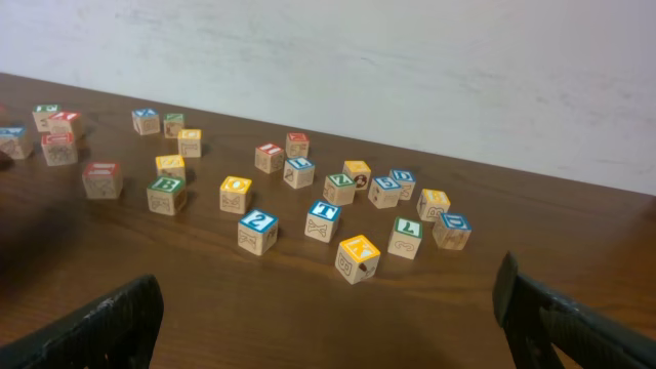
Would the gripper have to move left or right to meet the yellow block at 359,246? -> Right.
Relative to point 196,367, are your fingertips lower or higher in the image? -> Higher.
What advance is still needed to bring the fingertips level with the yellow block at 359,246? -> Approx. 7.5in.
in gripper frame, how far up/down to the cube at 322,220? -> 4.3in down.
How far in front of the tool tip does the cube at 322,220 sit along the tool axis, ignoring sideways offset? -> Approx. 9.1in.
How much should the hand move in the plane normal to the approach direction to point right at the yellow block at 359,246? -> 1.2in to the right, 4.5in down.
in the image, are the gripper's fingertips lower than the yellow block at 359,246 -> Yes.
